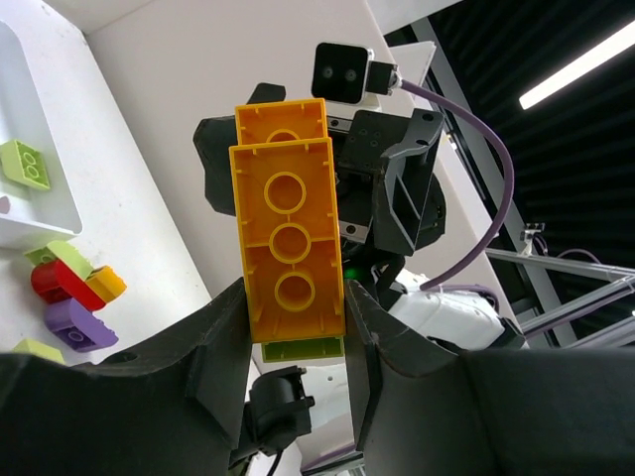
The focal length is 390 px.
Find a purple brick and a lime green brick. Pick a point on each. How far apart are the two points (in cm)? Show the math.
Purple brick: pixel (69, 321), depth ≈ 34.4 cm
Lime green brick: pixel (23, 163), depth ≈ 38.6 cm
Difference in the image plane ≈ 16.8 cm
Depth difference = 38.6 - 34.4 = 4.2 cm
Distance = √(difference in the image plane² + depth difference²) = √(16.8² + 4.2²) = 17.3 cm
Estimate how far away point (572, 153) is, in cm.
274.2
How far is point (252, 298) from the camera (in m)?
0.126
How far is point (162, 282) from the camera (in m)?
0.608
